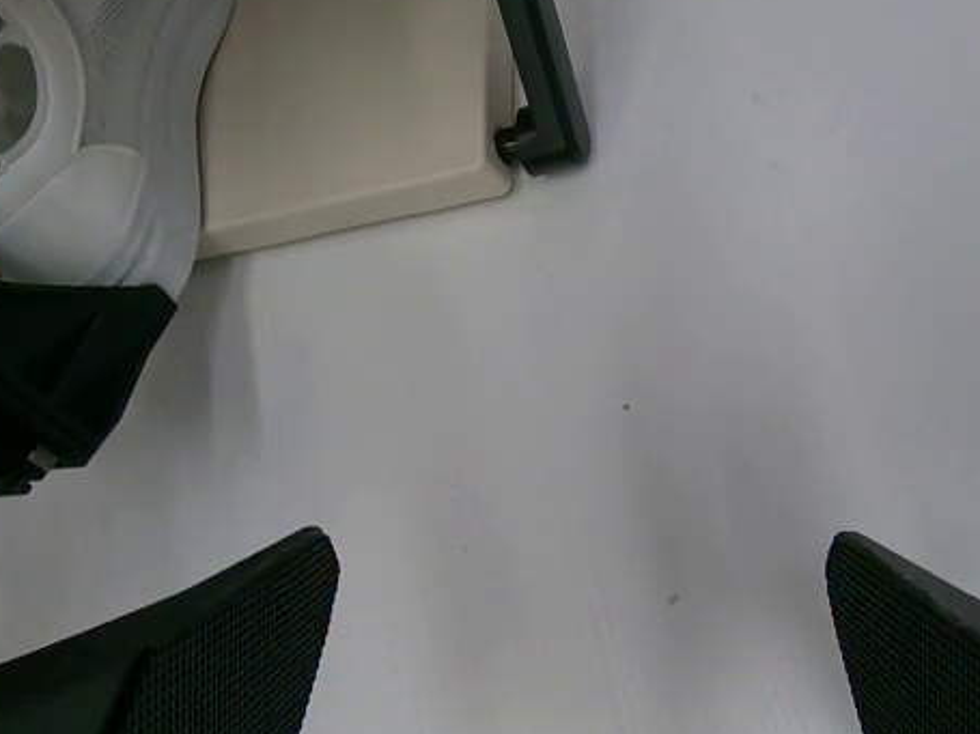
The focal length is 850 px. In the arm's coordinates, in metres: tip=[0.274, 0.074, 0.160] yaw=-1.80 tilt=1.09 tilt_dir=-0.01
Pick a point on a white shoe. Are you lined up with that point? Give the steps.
White shoe: at (63, 179)
Spot straight below the gripper: (754, 572)
Gap right in the picture ≈ -0.216 m
Gap up in the picture ≈ 0.135 m
Picture right, in the arm's axes = (cos(yaw), sin(yaw)) = (cos(-1.80), sin(-1.80)) = (-0.227, -0.974)
Picture up, in the arm's axes = (-sin(yaw), cos(yaw)) = (0.974, -0.227)
Move = gap right × picture right + gap up × picture up = -0.216 × (-0.227, -0.974) + 0.135 × (0.974, -0.227) = (0.181, 0.180) m
Target = tip + move = (0.274, 0.074) + (0.181, 0.180) = (0.455, 0.254) m
Length of the move = √(0.181² + 0.180²) = 0.255 m
Lined up (within 0.02 m)? 0.255 ≥ 0.02, so no
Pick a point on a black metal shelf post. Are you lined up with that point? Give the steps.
Black metal shelf post: at (552, 138)
Spot straight below the gripper: (754, 572)
Gap right in the picture ≈ -0.063 m
Gap up in the picture ≈ 0.158 m
Picture right, in the arm's axes = (cos(yaw), sin(yaw)) = (cos(-1.80), sin(-1.80)) = (-0.227, -0.974)
Picture up, in the arm's axes = (-sin(yaw), cos(yaw)) = (0.974, -0.227)
Move = gap right × picture right + gap up × picture up = -0.063 × (-0.227, -0.974) + 0.158 × (0.974, -0.227) = (0.168, 0.025) m
Target = tip + move = (0.274, 0.074) + (0.168, 0.025) = (0.442, 0.099) m
Length of the move = √(0.168² + 0.025²) = 0.170 m
Lined up (within 0.02 m)? 0.170 ≥ 0.02, so no
